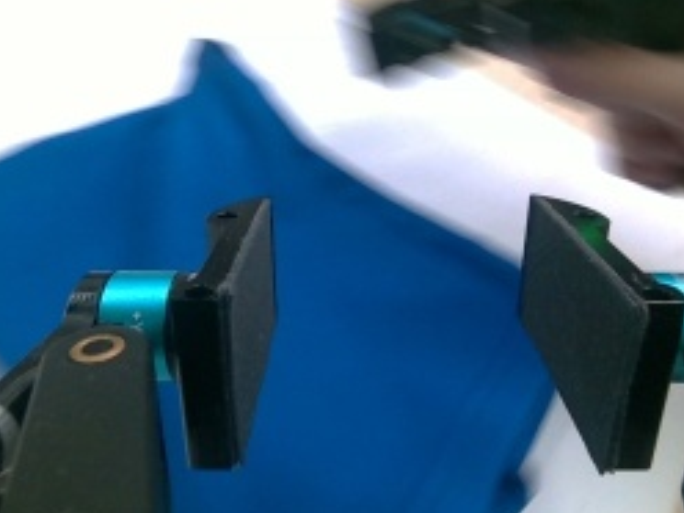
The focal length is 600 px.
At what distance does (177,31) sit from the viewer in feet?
1.196

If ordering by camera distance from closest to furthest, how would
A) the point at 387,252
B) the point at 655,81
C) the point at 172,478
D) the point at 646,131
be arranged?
the point at 172,478 → the point at 655,81 → the point at 646,131 → the point at 387,252

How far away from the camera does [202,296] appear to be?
0.081m

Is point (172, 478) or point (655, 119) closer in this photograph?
point (172, 478)

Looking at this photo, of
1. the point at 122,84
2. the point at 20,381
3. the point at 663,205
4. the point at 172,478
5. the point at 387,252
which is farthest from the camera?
the point at 663,205

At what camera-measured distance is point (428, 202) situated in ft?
0.991

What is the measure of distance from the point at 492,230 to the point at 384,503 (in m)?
0.157

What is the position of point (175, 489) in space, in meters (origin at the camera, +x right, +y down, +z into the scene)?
(-0.047, 0.066, 0.171)

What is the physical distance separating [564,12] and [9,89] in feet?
0.820

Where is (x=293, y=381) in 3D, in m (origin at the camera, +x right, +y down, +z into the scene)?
(-0.016, 0.043, 0.207)

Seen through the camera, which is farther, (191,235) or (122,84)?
(122,84)

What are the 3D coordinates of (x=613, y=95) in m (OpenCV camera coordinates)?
(0.096, -0.057, 0.209)

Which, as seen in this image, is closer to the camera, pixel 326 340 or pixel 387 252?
pixel 326 340

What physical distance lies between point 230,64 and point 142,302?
0.261 m

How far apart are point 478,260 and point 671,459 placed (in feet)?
0.353

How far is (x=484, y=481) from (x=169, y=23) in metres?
0.318

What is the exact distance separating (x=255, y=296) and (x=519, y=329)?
0.176 m

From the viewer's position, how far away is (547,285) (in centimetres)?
10.7

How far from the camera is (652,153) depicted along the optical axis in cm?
23.0

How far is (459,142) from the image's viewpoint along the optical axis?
13.88 inches

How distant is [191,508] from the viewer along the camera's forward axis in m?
0.169

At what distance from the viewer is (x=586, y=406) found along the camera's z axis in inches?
3.56

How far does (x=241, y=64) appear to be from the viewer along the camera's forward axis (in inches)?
12.67
